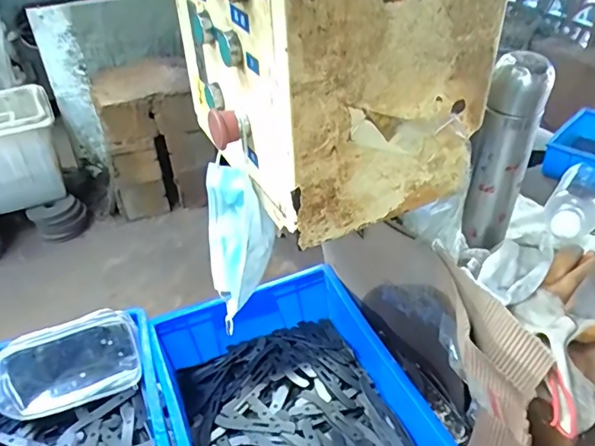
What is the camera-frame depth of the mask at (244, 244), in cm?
55.1
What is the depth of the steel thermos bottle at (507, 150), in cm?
57.9
